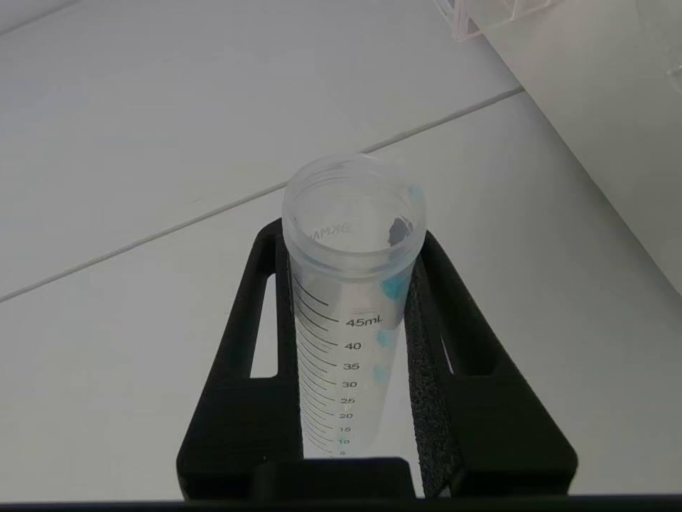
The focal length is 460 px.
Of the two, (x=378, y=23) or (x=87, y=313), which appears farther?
(x=378, y=23)

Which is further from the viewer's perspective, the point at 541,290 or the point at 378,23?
the point at 378,23

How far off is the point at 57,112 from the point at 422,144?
413 millimetres

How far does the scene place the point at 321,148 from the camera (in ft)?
1.414

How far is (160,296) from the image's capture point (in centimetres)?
39.7

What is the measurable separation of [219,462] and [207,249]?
1.184ft

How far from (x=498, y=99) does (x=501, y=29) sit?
5.7 cm

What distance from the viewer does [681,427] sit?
296 millimetres

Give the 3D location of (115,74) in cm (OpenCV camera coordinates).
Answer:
(-26.1, -21.1, 51.0)

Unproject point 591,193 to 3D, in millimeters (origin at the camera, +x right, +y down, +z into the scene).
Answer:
(195, -49, 370)

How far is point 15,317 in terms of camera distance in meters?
0.411

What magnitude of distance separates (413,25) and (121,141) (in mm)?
328

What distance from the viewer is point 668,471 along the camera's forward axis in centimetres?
28.8

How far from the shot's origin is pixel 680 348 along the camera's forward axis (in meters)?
0.315

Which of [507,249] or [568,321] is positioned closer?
[568,321]

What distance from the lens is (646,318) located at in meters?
0.325

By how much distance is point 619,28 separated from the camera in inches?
11.41

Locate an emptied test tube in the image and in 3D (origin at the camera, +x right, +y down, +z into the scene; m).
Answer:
(350,299), at (0.002, 0.010, 0.107)
